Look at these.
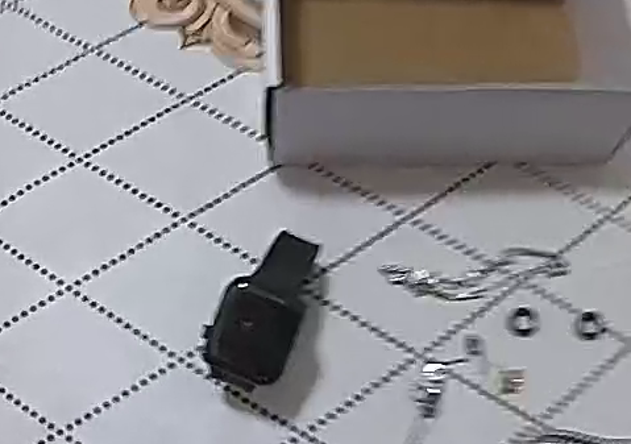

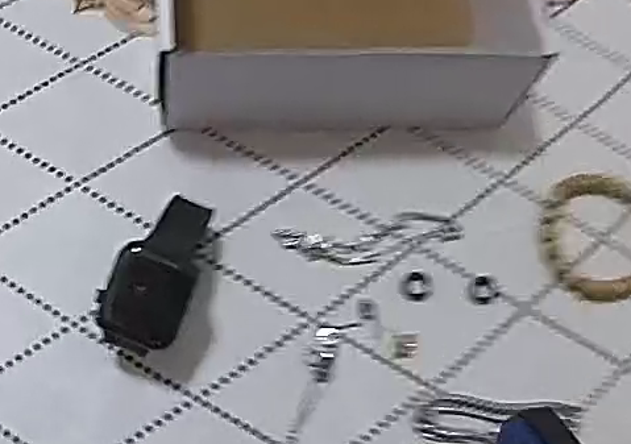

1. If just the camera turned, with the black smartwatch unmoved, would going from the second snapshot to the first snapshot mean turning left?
Yes
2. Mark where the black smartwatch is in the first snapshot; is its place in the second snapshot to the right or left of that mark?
Left
